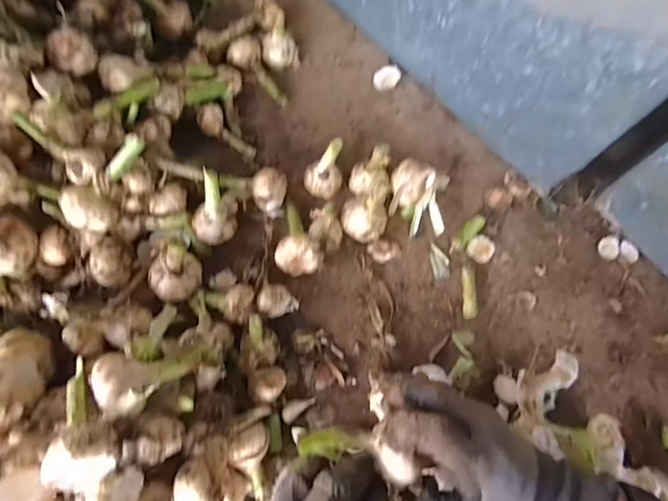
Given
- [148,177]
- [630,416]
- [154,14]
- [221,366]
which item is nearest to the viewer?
[221,366]

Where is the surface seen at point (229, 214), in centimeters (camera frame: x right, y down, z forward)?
(-13.6, -4.7, 53.6)

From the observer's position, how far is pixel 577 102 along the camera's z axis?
489mm

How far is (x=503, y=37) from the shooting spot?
0.512 metres

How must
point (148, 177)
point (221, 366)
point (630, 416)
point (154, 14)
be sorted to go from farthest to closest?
point (154, 14) → point (630, 416) → point (148, 177) → point (221, 366)

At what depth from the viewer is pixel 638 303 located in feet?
1.958

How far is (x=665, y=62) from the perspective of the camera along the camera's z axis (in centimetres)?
39.4

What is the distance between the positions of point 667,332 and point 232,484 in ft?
1.962

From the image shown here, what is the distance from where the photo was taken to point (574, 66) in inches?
18.09

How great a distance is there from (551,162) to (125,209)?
56.7 centimetres

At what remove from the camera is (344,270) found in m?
0.575

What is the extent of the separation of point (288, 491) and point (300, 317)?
25.4 cm

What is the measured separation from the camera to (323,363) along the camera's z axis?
0.517 meters

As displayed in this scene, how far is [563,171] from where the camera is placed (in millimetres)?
577

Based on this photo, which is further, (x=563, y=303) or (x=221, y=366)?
(x=563, y=303)

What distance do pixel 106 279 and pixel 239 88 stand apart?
1.064 feet

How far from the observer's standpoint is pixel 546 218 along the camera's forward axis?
2.071 feet

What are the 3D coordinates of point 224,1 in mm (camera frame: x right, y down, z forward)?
(-189, -430, 707)

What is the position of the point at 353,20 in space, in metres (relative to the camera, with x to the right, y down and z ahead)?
(0.033, -0.395, 0.703)

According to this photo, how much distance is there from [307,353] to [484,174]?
388mm

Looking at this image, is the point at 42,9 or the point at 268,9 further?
the point at 268,9

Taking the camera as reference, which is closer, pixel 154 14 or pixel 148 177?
pixel 148 177

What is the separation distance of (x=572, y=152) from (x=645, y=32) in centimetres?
18.2
